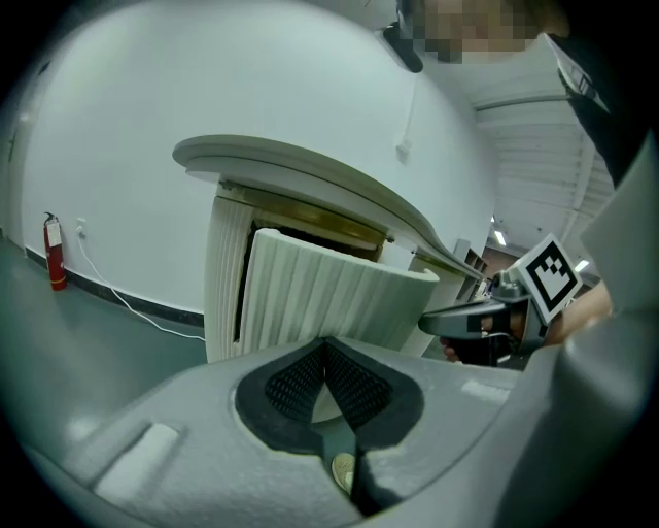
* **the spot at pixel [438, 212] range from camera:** 103 cm
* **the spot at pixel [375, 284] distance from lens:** 11 cm
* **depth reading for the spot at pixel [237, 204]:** 18 cm
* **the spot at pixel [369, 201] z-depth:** 13 cm
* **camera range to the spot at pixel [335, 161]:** 9 cm
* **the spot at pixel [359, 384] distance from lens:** 7 cm
